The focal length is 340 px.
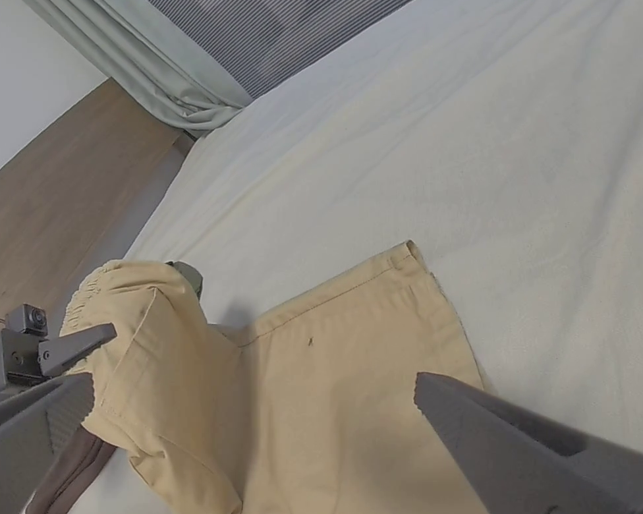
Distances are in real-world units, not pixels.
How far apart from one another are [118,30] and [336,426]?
139.4 centimetres

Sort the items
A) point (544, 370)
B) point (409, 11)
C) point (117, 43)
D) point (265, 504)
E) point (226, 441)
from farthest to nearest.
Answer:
point (117, 43), point (409, 11), point (226, 441), point (265, 504), point (544, 370)

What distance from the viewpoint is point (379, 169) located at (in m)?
0.45

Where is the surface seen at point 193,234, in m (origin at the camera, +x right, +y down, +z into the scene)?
(-0.275, -0.046, 0.704)

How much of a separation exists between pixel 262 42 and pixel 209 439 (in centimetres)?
131.9

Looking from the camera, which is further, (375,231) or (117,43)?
(117,43)

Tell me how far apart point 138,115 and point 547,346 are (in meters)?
1.42

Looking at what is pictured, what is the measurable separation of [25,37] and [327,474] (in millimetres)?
1613

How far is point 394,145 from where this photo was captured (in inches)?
17.98

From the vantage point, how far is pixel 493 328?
243 mm

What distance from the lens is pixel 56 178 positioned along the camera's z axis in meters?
0.86

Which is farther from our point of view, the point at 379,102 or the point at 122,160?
the point at 122,160

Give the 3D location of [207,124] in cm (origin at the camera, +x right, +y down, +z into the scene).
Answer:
(-44.2, -51.9, 122.9)

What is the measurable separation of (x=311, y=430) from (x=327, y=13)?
127.0 cm

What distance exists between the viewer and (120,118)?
3.587 feet

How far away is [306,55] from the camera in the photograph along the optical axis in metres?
1.18

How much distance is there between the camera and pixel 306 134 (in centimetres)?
67.0

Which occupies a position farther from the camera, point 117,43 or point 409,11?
point 117,43

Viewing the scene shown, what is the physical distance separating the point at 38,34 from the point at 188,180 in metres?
0.92

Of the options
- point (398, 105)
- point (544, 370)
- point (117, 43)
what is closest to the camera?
point (544, 370)

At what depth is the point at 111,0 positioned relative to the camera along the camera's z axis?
0.85 meters

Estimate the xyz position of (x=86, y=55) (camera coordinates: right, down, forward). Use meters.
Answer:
(-0.910, -0.791, 0.995)

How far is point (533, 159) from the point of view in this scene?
0.989 feet
